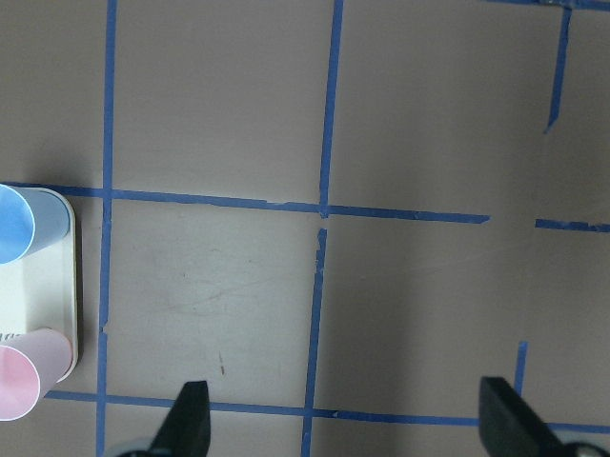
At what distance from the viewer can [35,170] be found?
0.484m

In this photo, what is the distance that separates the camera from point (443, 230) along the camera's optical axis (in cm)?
49.6

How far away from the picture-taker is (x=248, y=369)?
51.1 cm

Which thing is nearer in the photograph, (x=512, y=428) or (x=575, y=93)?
(x=512, y=428)

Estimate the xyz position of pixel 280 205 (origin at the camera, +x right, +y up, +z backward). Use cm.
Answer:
(-3.5, 2.5, -49.2)

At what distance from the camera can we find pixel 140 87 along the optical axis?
1.561 feet

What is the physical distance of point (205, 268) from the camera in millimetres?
498

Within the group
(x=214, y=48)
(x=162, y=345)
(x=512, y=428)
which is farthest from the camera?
(x=162, y=345)

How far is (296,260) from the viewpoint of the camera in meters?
0.498

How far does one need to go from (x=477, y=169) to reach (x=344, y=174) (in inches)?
5.77

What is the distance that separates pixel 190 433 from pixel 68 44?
0.490m

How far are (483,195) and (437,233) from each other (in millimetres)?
65

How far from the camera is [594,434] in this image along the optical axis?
524 mm

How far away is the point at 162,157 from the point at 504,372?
0.457 metres

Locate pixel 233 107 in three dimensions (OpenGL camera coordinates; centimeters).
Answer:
(-8.4, 13.0, -47.9)

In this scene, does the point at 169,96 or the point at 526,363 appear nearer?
the point at 169,96

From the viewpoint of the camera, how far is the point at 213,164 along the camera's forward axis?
19.13 inches

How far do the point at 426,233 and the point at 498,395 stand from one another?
385mm

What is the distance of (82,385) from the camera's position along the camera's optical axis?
1.675ft

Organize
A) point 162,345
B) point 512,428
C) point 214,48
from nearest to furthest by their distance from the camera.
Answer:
point 512,428 < point 214,48 < point 162,345

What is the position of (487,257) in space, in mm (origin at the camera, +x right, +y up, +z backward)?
(196, -33, -500)

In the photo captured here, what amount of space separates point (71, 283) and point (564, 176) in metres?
0.556

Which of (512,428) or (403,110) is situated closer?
(512,428)
